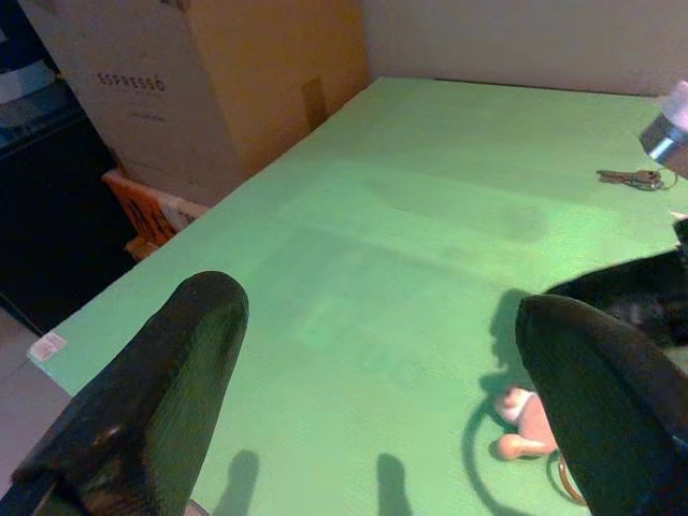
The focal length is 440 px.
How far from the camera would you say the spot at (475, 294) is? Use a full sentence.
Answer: Relative to the camera, the spot at (475, 294) sits at a depth of 32.4 cm.
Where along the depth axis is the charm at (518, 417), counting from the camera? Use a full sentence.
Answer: Looking through the camera, the charm at (518, 417) is about 23.3 cm away.
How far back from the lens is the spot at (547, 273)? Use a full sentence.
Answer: Looking through the camera, the spot at (547, 273) is about 32.9 cm away.
